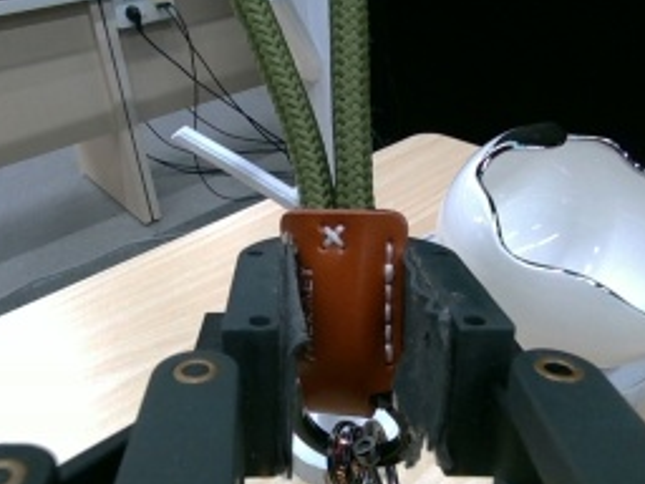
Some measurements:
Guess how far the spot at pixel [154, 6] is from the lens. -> 1387 millimetres.
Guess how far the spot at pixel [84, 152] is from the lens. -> 1909 millimetres.
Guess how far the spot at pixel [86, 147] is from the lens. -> 1871 millimetres.
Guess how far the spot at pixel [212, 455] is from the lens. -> 55 millimetres.
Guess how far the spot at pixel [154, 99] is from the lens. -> 1524 millimetres.
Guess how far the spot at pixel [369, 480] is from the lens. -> 93 millimetres.
